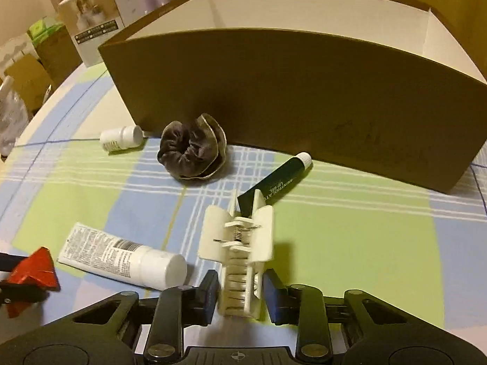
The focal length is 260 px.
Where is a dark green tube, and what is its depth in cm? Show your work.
Location: (278, 181)
Edge pixels: (268, 175), (280, 192)
Size in the image = sqrt((280 - 268)**2 + (192 - 175)**2) = 21 px
Actual size ~ 1.6 cm
Depth = focal length * actual size / size in the image = 260 * 1.6 / 21 = 19.8 cm
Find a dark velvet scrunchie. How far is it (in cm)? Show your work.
Location: (191, 153)
Edge pixels: (157, 159), (226, 140)
Size in the image = sqrt((226 - 157)**2 + (159 - 140)**2) = 72 px
Actual size ~ 6.2 cm
Depth = focal length * actual size / size in the image = 260 * 6.2 / 72 = 22.4 cm
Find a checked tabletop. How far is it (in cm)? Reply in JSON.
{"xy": [361, 233], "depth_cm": 18.1}
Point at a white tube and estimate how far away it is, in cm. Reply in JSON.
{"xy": [123, 254], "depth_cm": 17.2}
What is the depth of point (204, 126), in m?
0.202
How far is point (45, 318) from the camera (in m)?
0.176
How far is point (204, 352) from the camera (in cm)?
5.7
